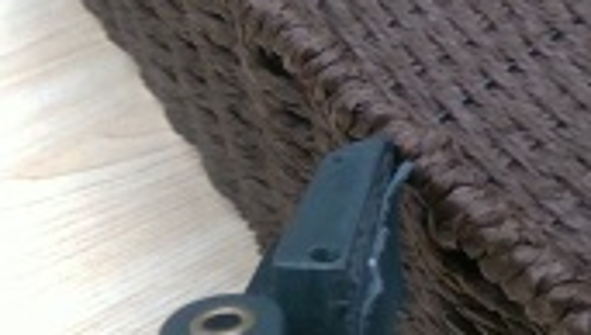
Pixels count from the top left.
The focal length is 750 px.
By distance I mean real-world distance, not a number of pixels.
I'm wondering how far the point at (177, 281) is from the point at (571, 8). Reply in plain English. The real-world distance between the point at (571, 8) and the point at (177, 281) is approximately 166 mm.
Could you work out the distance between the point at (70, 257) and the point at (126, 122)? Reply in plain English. From the point at (70, 257) to the point at (126, 122) it is 53 mm.
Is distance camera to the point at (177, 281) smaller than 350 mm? Yes.
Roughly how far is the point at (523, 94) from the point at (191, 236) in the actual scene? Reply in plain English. The actual distance between the point at (523, 94) and the point at (191, 236) is close to 118 mm.
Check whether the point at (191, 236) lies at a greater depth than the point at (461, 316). Yes.
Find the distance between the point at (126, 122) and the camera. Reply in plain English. The range from the camera to the point at (126, 122) is 280 mm.
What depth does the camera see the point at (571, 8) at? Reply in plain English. From the viewpoint of this photo, the point at (571, 8) is 263 mm away.
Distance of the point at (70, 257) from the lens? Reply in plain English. Looking through the camera, the point at (70, 257) is about 252 mm away.
